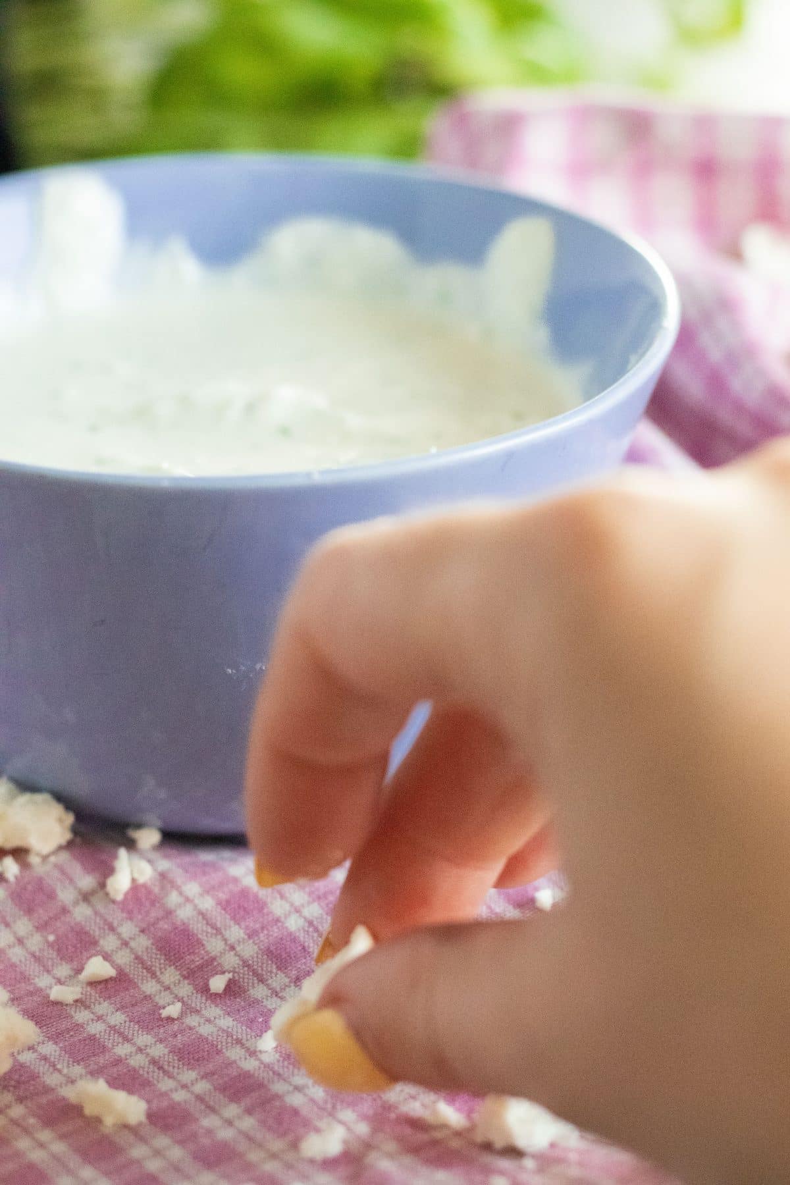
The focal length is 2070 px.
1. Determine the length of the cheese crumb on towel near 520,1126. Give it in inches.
Approximately 0.7 inches.
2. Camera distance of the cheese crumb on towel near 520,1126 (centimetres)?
33.3 centimetres.
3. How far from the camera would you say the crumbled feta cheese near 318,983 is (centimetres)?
About 31.7 centimetres from the camera.
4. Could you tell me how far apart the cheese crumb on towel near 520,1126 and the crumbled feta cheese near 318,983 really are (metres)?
Roughly 0.044 metres.
